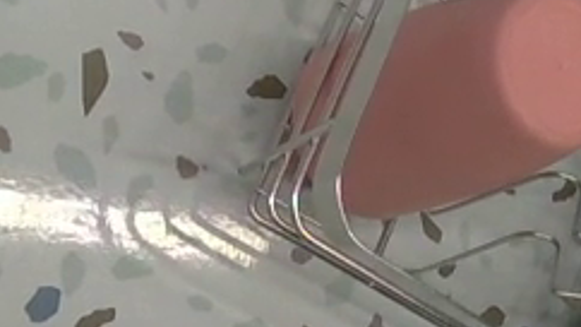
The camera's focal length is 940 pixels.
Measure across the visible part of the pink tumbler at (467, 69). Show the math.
Physical size ≈ 6.5 cm
Endpoints: (452, 1), (494, 189)
Size in the image = sqrt((494 - 452)^2 + (189 - 1)^2) = 193 px
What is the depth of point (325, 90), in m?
0.352
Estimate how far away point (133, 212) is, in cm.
37.9
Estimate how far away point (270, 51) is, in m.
0.404
